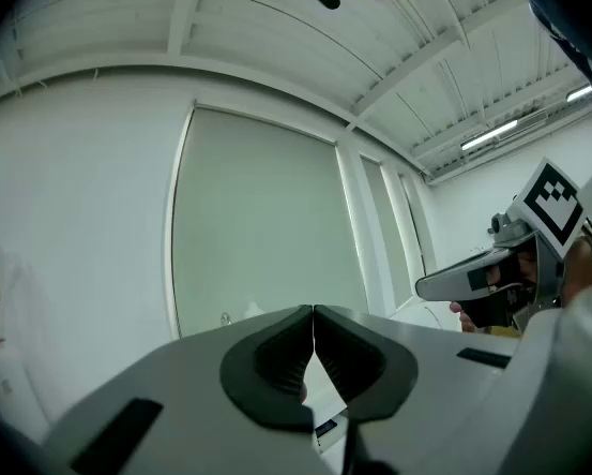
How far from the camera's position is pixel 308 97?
4.221 ft

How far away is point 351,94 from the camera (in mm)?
1442

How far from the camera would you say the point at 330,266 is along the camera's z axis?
1343 millimetres

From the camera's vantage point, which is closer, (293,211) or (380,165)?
(293,211)

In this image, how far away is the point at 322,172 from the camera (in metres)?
1.588

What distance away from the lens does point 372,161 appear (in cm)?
228.0

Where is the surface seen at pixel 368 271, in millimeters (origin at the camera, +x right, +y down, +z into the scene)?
(712, 345, 1491)

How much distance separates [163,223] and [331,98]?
6.681 ft

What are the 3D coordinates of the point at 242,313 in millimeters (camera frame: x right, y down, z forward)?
(-325, 460, 917)

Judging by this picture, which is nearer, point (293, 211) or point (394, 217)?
point (293, 211)

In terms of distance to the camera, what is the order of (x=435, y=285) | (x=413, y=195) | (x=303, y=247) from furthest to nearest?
(x=413, y=195), (x=303, y=247), (x=435, y=285)

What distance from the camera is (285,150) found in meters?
1.393

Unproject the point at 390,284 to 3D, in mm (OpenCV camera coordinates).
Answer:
(939, 487, 1453)

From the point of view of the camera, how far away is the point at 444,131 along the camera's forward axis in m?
1.996

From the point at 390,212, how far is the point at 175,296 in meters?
2.544

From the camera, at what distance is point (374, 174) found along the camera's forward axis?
7.139 ft

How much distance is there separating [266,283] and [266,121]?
1.448m

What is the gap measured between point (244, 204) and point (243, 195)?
6.6cm

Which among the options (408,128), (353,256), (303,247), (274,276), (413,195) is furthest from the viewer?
(413,195)

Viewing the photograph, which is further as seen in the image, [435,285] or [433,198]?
[433,198]

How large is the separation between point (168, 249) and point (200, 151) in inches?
27.76

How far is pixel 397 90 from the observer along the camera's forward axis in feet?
3.775

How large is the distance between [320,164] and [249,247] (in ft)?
3.772
